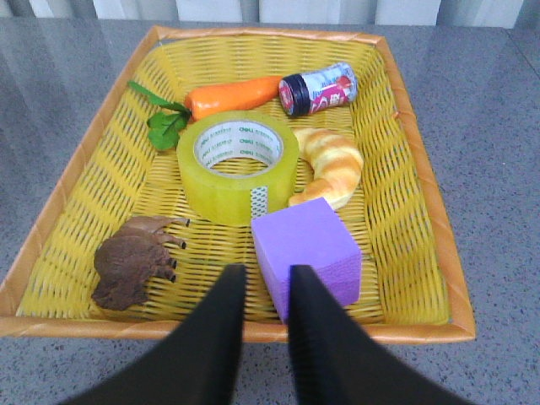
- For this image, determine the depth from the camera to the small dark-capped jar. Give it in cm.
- 44.8cm, roughly.
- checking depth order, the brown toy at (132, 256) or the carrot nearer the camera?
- Should be the brown toy.
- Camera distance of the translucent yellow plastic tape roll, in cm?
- About 34.2cm.
